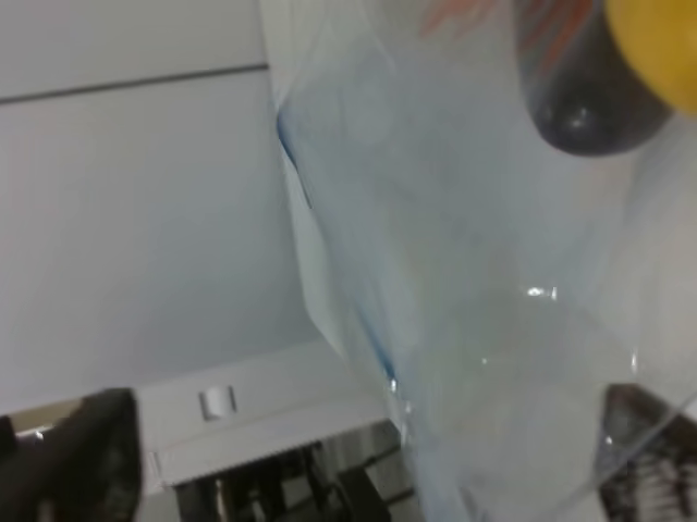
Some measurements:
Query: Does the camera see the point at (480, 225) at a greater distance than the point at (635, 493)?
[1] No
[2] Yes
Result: 2
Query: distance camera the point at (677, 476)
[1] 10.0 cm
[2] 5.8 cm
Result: 1
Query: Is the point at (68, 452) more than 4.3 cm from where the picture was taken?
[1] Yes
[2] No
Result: 1
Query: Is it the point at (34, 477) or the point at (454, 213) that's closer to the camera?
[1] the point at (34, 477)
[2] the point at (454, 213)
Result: 1
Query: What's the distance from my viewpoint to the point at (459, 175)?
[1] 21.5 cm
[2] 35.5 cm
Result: 2
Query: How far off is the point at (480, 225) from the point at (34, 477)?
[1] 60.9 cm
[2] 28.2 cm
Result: 2
